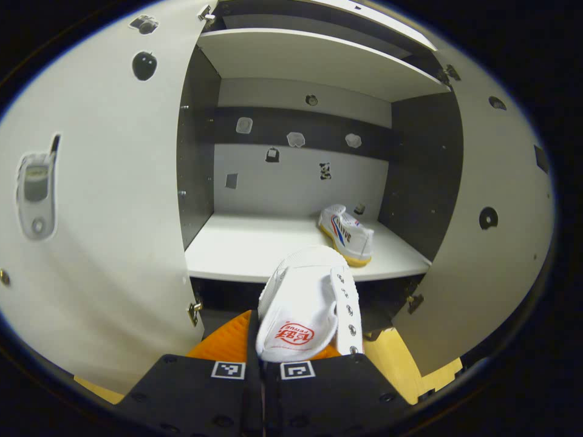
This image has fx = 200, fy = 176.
1. Which of pixel (262, 79) and the white canvas shoe at (307, 303) is the camera farther from?
[a] pixel (262, 79) [b] the white canvas shoe at (307, 303)
[a] pixel (262, 79)
2. please estimate depth for pixel (192, 335)
[a] 25.2 cm [b] 13.3 cm
[a] 25.2 cm
3. Depth to pixel (282, 303), please.
[a] 11.7 cm [b] 38.2 cm [c] 25.7 cm [d] 17.3 cm
[a] 11.7 cm
4. So is pixel (381, 257) further from the camera than 70 cm, would you say?
[a] Yes [b] No
[b] No
5. Check: pixel (252, 287) nearer than 30 cm to camera?
[a] No [b] Yes
[a] No
6. Measure the straight-line distance from pixel (409, 279) to the white canvas shoe at (307, 303).
[a] 38.6 cm [b] 71.5 cm
[a] 38.6 cm
